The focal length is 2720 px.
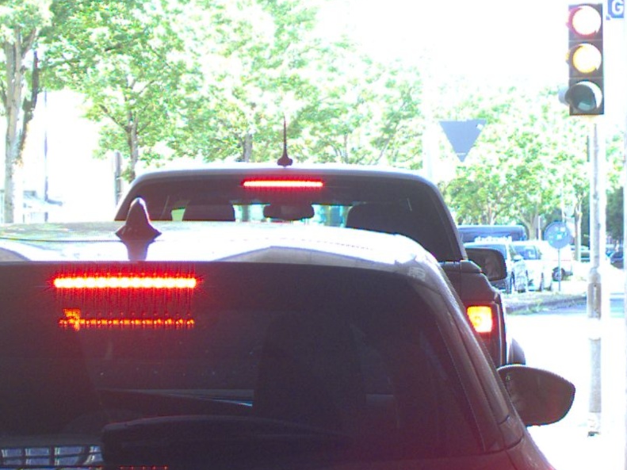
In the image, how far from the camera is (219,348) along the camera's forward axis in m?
4.72

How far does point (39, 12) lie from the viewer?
2107 inches

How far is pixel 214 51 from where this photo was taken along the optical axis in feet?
201

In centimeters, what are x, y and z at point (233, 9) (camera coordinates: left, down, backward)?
(205, -570, -6951)

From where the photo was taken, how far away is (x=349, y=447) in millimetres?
4562

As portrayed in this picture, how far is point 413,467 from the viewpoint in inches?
174

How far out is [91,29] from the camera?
60350 mm

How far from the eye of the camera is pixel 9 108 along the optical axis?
6772 centimetres

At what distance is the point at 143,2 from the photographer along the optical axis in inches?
2370

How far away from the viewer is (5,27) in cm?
5411
